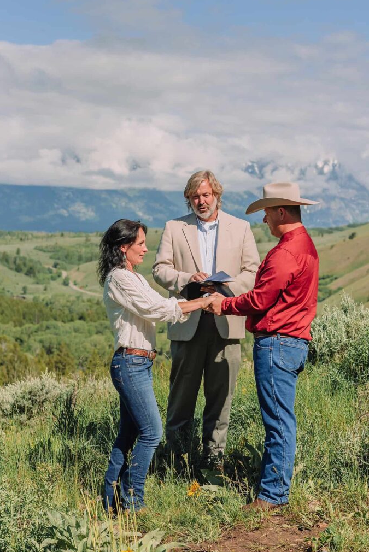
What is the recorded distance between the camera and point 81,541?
3020 mm

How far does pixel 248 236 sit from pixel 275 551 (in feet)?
8.74

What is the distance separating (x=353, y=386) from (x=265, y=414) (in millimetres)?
2927

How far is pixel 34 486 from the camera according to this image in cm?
446

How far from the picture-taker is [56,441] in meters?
5.45

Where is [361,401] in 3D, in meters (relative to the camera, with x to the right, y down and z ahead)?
(1.80, 1.28, 5.69)

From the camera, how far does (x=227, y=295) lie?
14.5 ft

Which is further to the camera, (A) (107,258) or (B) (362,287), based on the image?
(B) (362,287)

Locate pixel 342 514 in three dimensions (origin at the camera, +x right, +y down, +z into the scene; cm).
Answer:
(104, 158, 370)

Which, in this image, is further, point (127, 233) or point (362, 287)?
point (362, 287)

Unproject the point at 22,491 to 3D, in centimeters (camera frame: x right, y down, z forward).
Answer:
(-124, 164, 428)

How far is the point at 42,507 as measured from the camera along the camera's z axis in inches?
155

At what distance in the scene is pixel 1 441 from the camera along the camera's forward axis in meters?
5.39

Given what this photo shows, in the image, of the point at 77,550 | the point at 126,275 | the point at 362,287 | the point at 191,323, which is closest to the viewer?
the point at 77,550

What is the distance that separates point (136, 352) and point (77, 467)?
5.45 ft

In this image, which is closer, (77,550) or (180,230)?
(77,550)

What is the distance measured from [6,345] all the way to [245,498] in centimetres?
7783

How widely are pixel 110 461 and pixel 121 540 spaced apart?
135cm

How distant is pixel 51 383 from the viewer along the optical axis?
8880mm

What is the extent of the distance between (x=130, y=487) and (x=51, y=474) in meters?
0.68

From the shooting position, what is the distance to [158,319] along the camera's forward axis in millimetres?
3950

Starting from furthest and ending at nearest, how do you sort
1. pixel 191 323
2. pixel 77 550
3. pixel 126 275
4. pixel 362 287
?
1. pixel 362 287
2. pixel 191 323
3. pixel 126 275
4. pixel 77 550

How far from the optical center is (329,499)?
3961 millimetres
